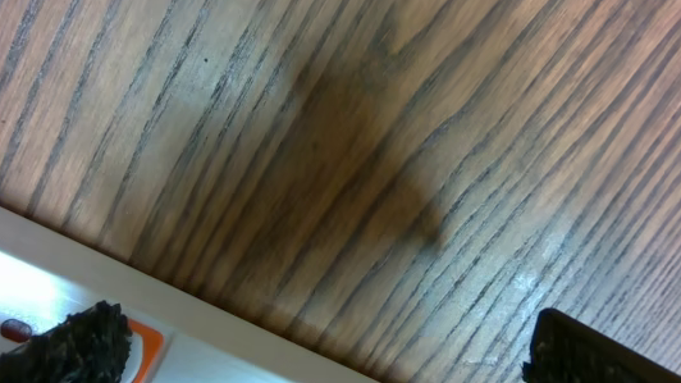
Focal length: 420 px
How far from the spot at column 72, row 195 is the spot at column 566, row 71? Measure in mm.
142 millimetres.
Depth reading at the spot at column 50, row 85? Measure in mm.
106 millimetres.
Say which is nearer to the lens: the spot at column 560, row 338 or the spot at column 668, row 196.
The spot at column 560, row 338.
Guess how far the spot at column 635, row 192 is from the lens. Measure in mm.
126 millimetres.
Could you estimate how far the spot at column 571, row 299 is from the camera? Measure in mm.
132 millimetres.
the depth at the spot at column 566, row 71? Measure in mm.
116 millimetres.
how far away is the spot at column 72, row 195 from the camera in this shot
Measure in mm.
113 millimetres.
